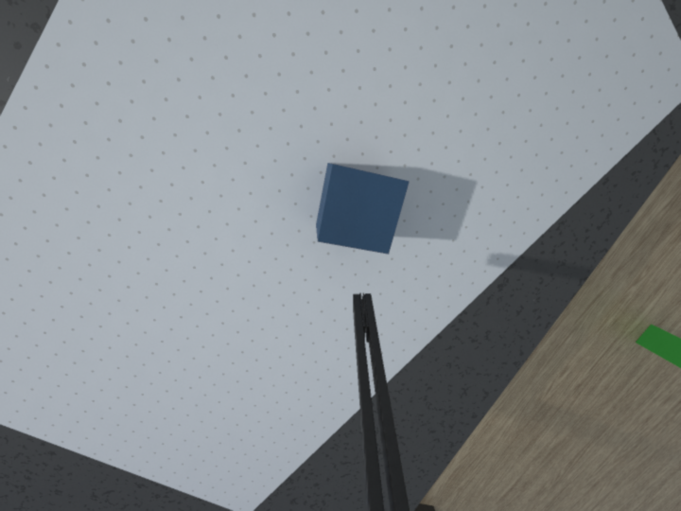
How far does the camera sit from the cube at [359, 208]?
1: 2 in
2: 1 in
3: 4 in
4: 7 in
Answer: 4
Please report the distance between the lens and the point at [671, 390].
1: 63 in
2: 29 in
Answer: 1
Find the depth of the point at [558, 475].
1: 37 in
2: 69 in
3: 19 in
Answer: 2
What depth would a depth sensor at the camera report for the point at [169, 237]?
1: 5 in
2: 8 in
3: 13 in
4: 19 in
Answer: 2
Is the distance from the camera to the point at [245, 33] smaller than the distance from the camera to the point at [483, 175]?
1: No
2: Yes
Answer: 2
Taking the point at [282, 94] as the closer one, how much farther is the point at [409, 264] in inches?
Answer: 2 in.
